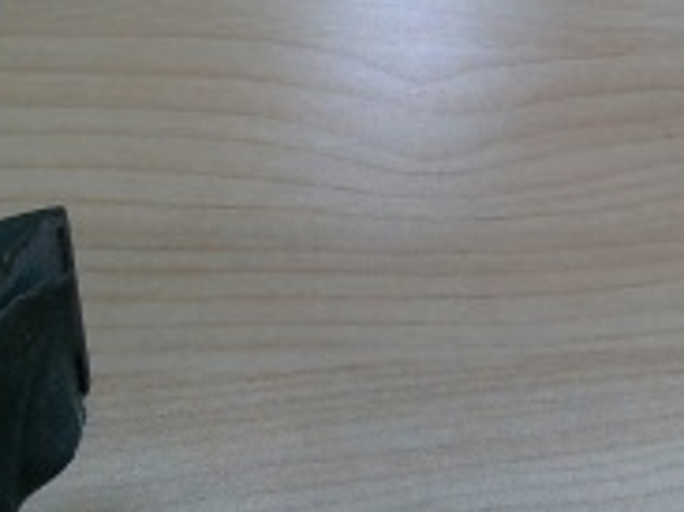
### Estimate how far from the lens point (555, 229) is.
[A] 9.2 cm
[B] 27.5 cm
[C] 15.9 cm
[C]

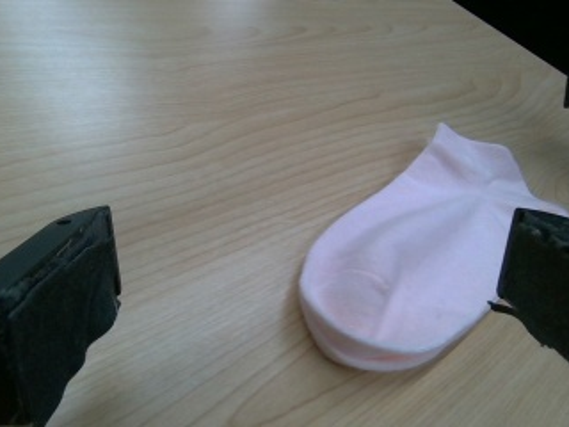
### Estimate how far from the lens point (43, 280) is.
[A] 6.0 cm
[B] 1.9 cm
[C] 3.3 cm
[A]

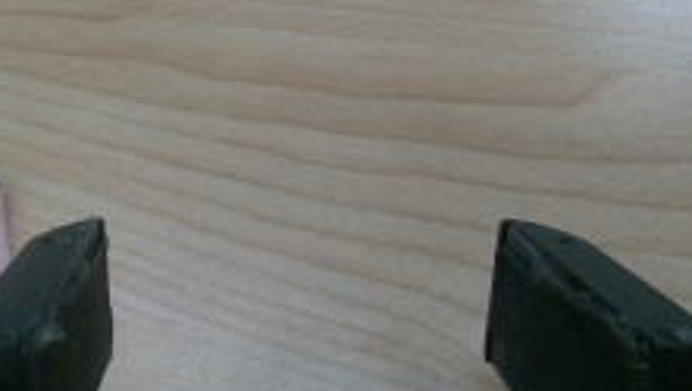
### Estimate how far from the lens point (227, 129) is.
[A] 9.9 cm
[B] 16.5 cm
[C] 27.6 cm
[B]

